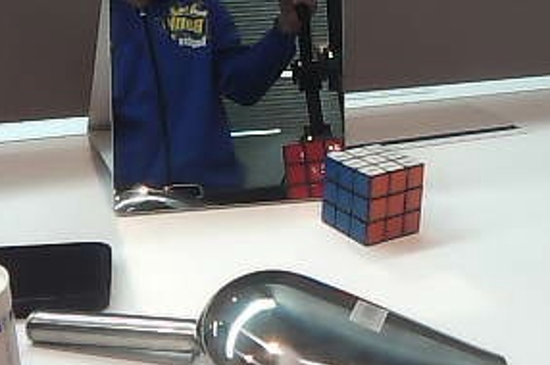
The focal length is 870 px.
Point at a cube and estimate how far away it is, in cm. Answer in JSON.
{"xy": [372, 185], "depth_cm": 64.8}
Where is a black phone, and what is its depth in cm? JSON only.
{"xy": [60, 277], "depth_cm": 55.3}
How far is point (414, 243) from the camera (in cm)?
67.3
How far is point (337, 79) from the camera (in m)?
0.761
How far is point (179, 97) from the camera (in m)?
0.706
